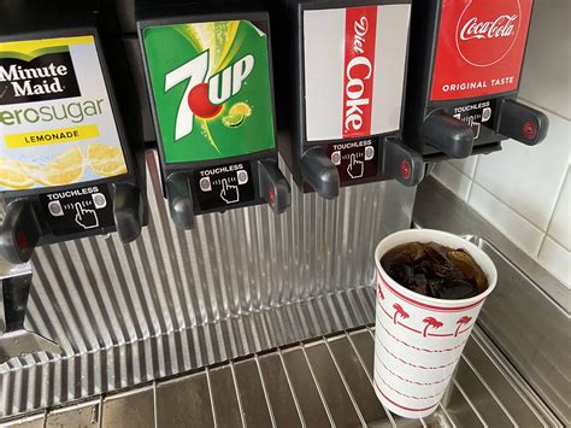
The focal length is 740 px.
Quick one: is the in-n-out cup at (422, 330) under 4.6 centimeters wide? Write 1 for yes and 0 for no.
0
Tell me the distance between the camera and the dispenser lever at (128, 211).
Approx. 49.2 centimeters.
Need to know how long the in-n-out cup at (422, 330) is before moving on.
Approx. 16.1 centimeters.
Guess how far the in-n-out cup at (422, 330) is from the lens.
Approx. 61.5 centimeters.
